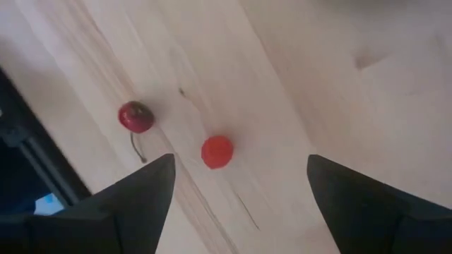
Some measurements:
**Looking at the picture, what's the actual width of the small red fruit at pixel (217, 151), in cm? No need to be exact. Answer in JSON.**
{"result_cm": 2}

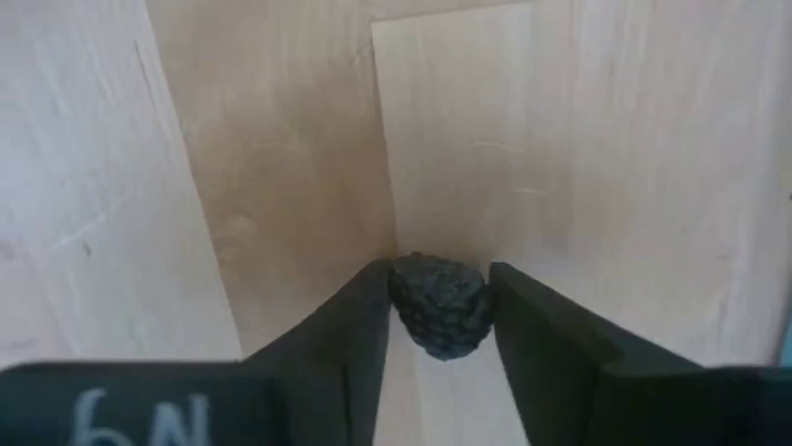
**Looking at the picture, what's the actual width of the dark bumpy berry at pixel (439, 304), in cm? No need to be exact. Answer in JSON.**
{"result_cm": 2}

